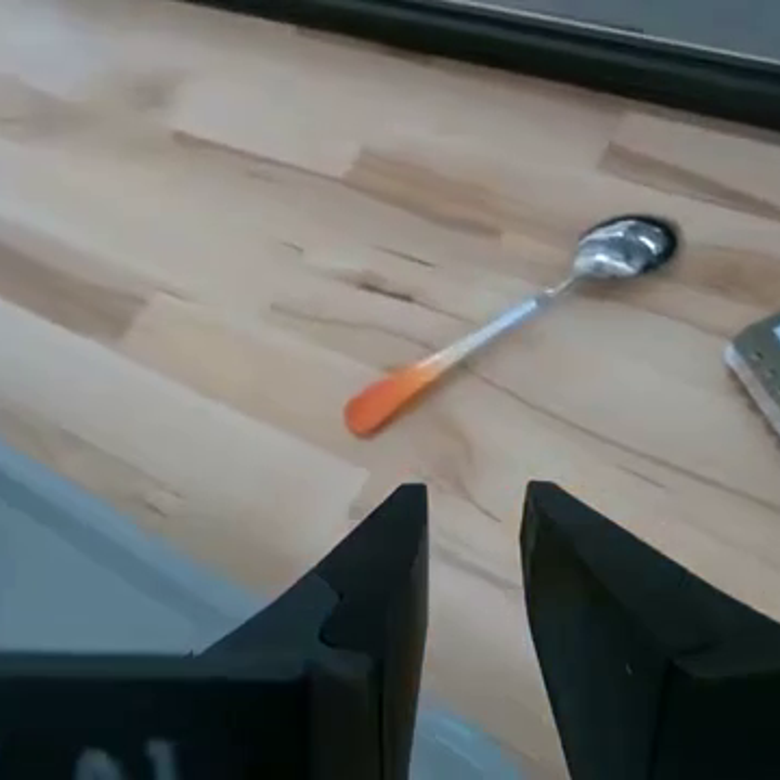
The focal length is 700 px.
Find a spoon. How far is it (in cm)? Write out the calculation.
Location: (625, 250)
Edges: (346, 410), (665, 223)
Size in the image = sqrt((665 - 346)^2 + (410 - 223)^2) = 370 px
Physical size: about 16.6 cm
Distance = focal length * physical size / size in the image = 700 * 16.6 / 370 = 31.4 cm
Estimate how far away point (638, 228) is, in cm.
31.3
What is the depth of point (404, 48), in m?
0.402
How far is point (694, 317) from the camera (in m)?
0.297
